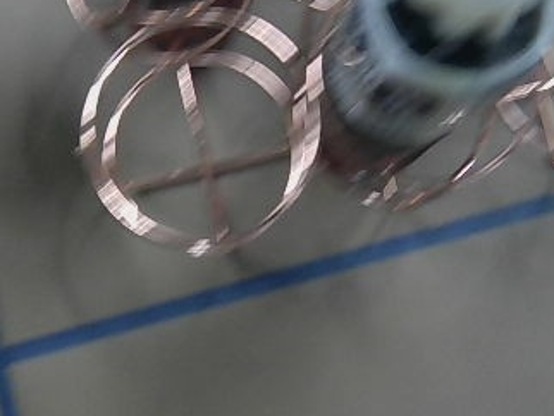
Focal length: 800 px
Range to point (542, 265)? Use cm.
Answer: 41.7 cm or so.
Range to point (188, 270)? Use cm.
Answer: 40.4 cm or so.
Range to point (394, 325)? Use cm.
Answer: 40.9 cm or so.
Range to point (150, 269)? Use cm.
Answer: 40.3 cm or so.
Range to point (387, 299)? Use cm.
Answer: 41.0 cm or so.
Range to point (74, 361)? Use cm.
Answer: 39.6 cm or so.
